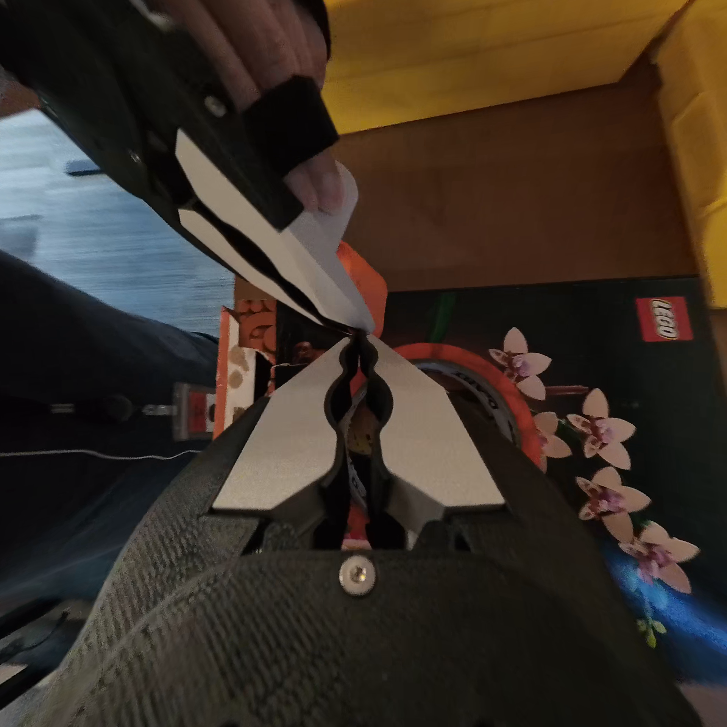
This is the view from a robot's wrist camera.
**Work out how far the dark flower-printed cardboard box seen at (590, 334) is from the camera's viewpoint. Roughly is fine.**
17 cm.

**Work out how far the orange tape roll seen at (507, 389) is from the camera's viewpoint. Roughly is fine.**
15 cm.

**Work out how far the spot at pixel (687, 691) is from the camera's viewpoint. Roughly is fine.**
18 cm.

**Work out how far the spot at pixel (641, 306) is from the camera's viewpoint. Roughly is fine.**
17 cm.

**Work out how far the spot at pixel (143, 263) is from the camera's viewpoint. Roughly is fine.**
164 cm.

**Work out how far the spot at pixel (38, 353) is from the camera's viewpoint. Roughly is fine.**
27 cm.

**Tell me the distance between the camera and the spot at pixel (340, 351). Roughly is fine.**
12 cm.

